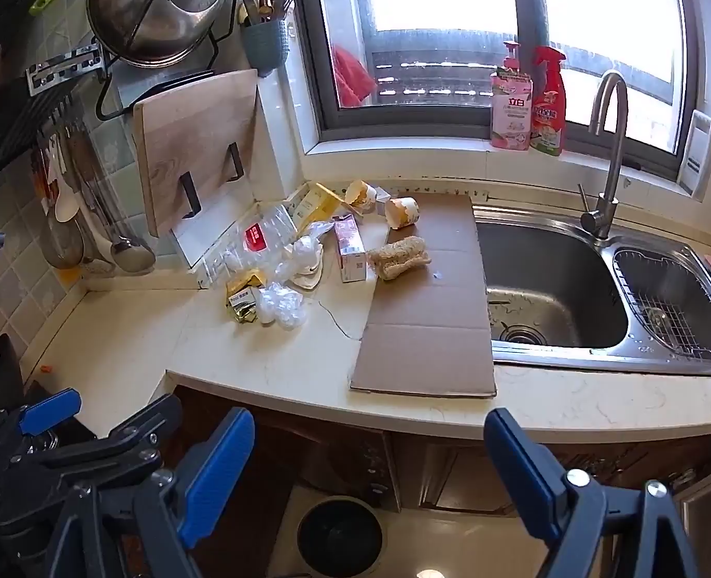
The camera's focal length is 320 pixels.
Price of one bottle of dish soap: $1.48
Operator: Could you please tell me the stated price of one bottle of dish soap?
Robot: The stated price is $1.48.
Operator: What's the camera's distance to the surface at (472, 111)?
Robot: 68.1 cm.
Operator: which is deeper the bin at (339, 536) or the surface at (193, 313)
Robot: The bin at (339, 536).
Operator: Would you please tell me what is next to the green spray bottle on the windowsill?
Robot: The spray bottle is actually red, and a pink pump bottle stands next to it.
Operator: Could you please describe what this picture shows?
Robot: It shows a kitchen counter with a pile of packaging and a flat piece of cardboard beside a metal sink under a window, with robotic gripper arms in the foreground.
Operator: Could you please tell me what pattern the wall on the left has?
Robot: It has a grid of square tiles.
